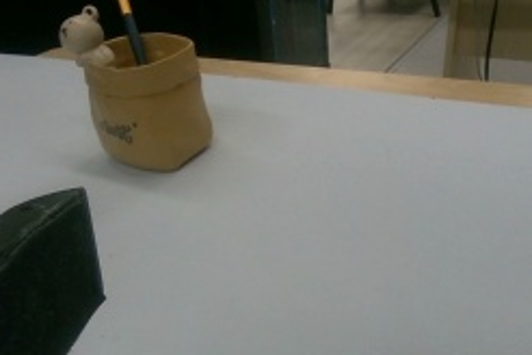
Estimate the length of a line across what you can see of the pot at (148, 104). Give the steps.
True span ~ 7.9 cm
Edges: (91, 115), (202, 92)
Apparent span = sqrt((202 - 91)**2 + (115 - 92)**2) = 113 px
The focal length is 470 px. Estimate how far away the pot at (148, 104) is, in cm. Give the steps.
Depth = focal length * true span / apparent span = 470 * 7.9 / 113 = 32.9 cm
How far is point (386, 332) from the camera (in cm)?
20.4
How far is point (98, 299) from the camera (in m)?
0.090
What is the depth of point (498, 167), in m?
0.301
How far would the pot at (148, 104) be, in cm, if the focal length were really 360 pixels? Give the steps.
Depth = focal length * true span / apparent span = 360 * 7.9 / 113 = 25.2 cm
